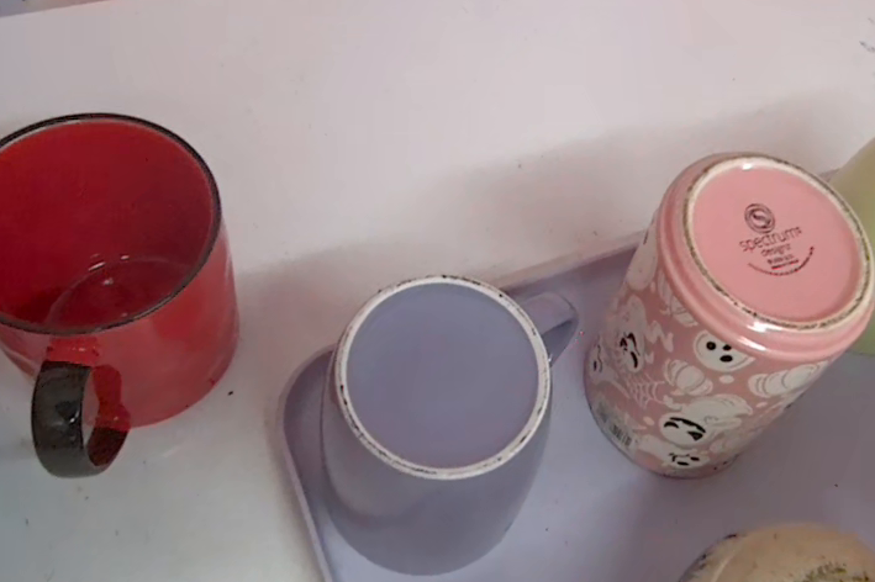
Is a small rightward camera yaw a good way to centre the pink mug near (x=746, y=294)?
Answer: Yes
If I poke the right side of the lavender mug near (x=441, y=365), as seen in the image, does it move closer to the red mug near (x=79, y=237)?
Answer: Yes
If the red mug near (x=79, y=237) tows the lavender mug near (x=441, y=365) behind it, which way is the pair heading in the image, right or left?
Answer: Left
